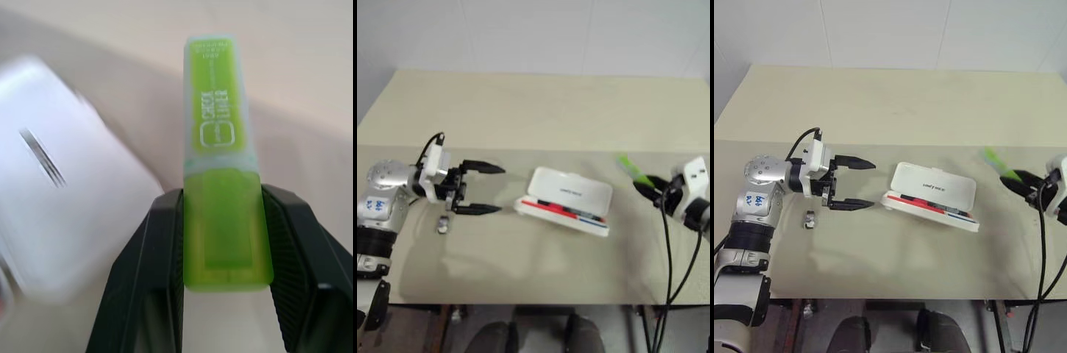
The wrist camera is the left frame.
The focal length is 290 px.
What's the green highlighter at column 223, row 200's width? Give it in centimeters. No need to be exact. Approx. 2 centimeters
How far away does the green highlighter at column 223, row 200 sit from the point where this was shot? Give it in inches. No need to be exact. Approx. 3 inches
